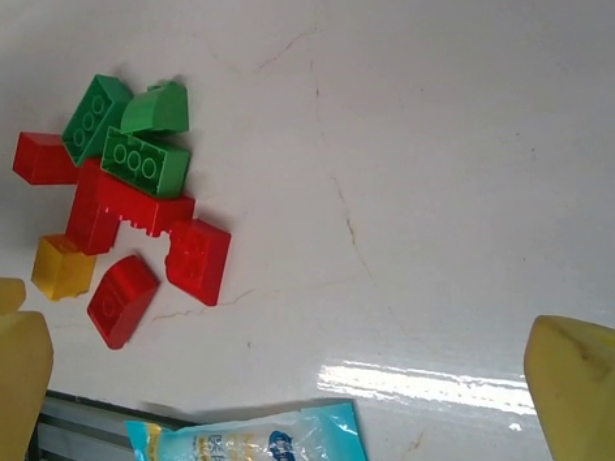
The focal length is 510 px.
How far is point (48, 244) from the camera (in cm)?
37.5
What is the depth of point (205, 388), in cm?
32.4
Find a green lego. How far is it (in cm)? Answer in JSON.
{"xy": [158, 110], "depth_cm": 31.9}
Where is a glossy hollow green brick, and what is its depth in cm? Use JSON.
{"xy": [99, 111], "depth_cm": 36.0}
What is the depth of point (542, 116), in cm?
21.3
